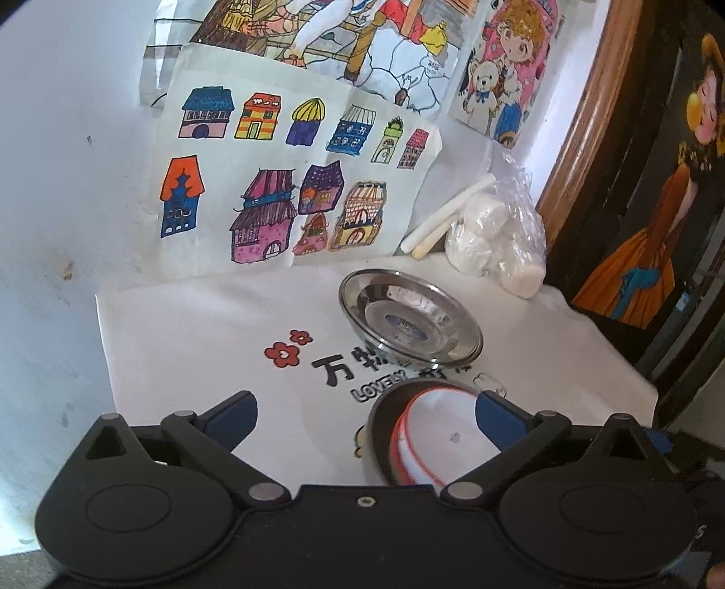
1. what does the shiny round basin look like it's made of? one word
metal
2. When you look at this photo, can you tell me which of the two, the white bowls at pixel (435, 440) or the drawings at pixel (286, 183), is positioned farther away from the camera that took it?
drawings
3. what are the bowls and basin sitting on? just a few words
a white table with printed flowers
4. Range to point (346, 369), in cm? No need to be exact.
31
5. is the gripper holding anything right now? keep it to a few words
no, nothing seems gripped
